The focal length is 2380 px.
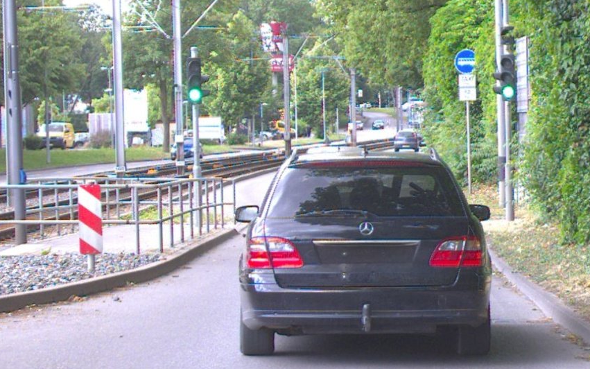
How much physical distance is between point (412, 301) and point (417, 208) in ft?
3.74

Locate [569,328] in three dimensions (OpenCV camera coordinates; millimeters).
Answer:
(2268, 1183, 19545)

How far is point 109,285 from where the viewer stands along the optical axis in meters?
24.3

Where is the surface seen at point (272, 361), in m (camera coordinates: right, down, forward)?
(-0.15, 1.23, 16.53)

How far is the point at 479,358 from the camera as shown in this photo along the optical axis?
16486 millimetres

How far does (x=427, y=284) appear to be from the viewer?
15.5 m

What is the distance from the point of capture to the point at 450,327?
615 inches

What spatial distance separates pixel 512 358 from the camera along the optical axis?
16.5m

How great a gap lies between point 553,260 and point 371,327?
13.0 metres

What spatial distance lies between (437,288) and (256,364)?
5.26ft

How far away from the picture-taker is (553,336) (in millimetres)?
18973

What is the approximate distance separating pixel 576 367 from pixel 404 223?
167 centimetres

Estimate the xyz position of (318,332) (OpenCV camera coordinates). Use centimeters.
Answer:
(16, 99, 1598)

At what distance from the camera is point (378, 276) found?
15.6 metres

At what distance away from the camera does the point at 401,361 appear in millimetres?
16673

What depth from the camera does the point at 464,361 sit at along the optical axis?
16.6 m
